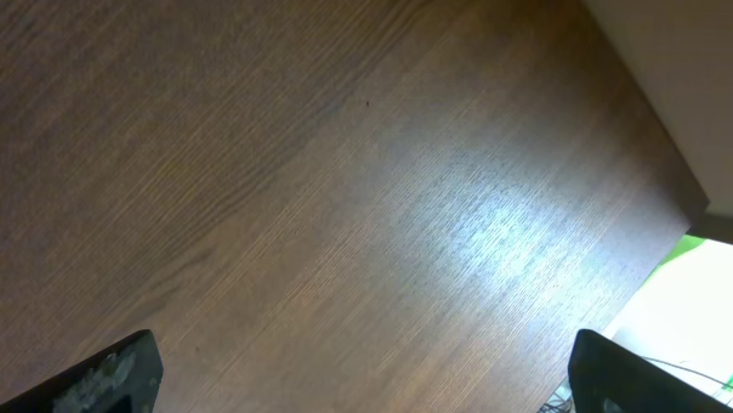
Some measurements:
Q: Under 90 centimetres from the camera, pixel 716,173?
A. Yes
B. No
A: A
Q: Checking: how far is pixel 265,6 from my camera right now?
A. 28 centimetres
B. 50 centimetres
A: A
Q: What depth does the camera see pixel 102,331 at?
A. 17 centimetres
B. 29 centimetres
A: B
